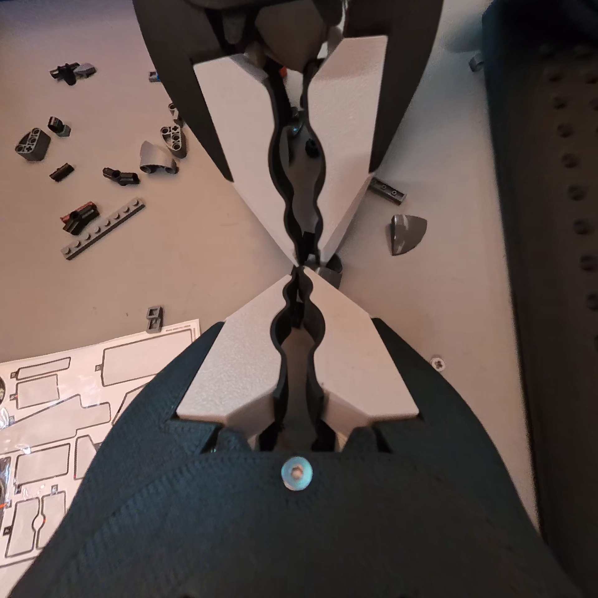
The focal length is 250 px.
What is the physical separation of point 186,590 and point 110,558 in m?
0.013

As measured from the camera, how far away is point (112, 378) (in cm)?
15.4

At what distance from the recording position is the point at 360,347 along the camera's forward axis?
0.273 feet

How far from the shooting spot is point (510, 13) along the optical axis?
0.182 m

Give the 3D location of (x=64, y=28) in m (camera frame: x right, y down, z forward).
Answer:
(-0.211, -0.243, 0.226)

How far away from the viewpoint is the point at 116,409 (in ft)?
0.492

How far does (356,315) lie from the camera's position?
98 millimetres

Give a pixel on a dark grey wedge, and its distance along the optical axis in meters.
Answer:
[406, 233], 0.163 meters

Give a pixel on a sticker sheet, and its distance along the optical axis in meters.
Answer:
(64,404), 0.152 meters

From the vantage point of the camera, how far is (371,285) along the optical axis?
162 mm

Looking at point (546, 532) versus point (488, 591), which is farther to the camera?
point (546, 532)

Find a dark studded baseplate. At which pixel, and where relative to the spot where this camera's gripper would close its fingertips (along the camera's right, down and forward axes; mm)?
(556, 226), offset (148, -26, -8)

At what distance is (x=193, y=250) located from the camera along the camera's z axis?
0.173 m

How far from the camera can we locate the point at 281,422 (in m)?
0.146

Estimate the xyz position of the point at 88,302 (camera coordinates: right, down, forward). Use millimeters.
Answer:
(-142, 2, 169)

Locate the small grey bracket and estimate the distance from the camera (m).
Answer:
(154,318), 0.161 m

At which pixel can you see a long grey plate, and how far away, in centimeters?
(103, 228), 17.6 centimeters

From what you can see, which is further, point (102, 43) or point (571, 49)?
point (102, 43)

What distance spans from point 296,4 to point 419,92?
15.8cm

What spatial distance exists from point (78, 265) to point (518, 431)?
294 mm

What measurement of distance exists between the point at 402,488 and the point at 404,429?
0.60 inches

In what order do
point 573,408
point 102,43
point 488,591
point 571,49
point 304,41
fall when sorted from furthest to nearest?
point 102,43 > point 571,49 > point 573,408 > point 304,41 > point 488,591
